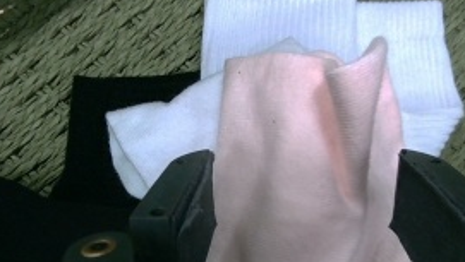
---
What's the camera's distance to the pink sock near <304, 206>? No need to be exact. Around 10 centimetres
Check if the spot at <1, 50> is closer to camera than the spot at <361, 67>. No
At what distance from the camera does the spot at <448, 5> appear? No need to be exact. Around 19 centimetres
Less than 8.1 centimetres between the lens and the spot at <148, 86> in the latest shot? No
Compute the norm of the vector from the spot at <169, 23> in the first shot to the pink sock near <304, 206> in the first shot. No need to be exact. Around 12 centimetres
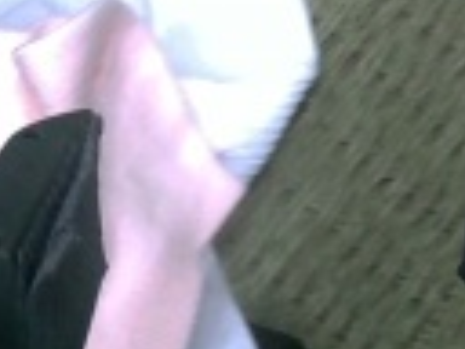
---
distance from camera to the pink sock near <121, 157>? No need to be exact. Around 20 centimetres
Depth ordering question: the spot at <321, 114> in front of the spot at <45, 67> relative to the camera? No
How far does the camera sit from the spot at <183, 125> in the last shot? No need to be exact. Around 22 centimetres
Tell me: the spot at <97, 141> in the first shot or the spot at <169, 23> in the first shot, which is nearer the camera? The spot at <97, 141> in the first shot
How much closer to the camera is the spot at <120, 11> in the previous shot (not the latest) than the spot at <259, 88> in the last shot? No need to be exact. 6 centimetres
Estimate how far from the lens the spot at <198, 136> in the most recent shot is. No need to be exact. Around 22 centimetres
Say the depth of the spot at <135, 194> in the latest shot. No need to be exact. Around 20 centimetres
